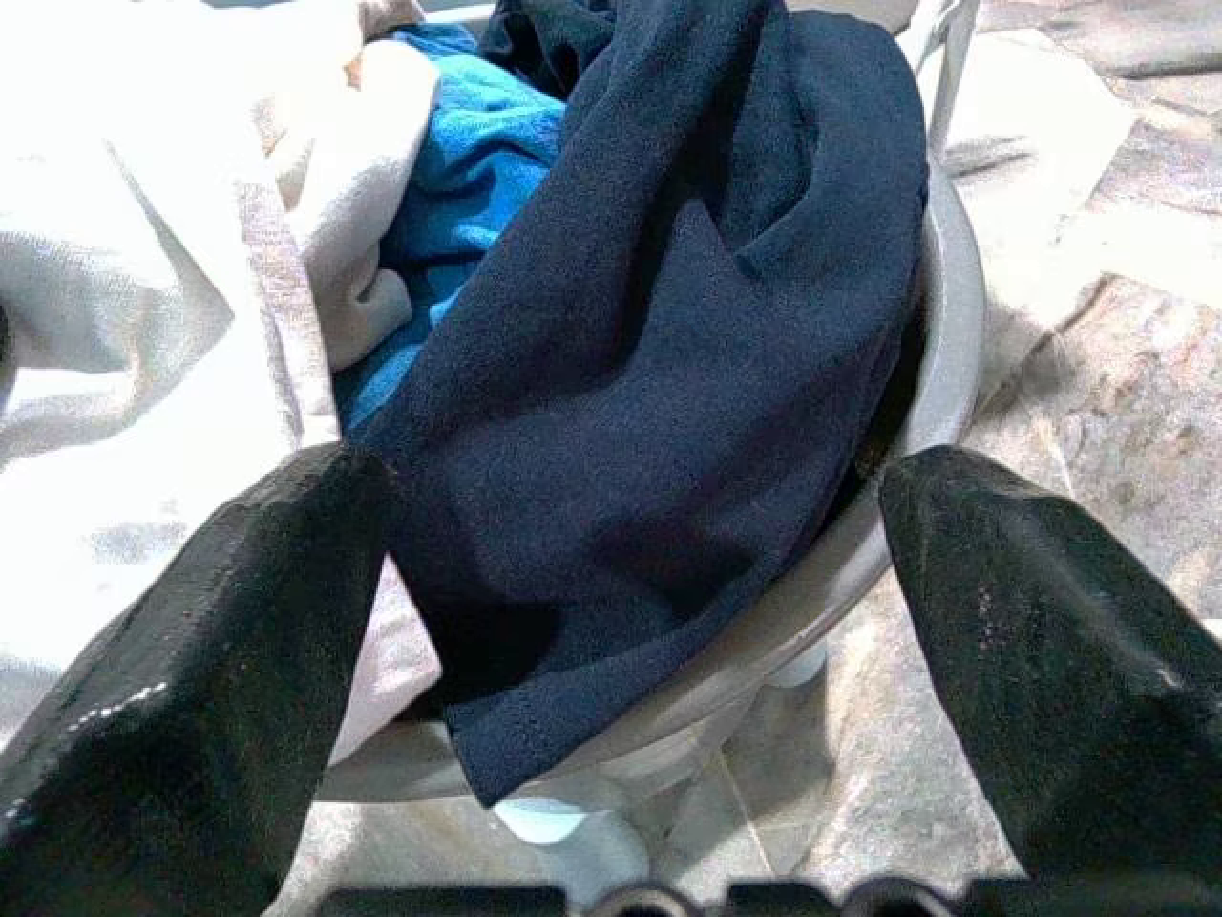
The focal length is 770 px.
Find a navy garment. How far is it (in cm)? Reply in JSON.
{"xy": [631, 419], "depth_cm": 14.6}
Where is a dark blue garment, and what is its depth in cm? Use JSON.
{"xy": [485, 157], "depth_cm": 16.7}
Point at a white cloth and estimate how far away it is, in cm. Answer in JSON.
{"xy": [205, 163], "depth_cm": 13.0}
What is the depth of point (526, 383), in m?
0.144
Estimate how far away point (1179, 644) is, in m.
0.061
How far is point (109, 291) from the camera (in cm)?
12.5
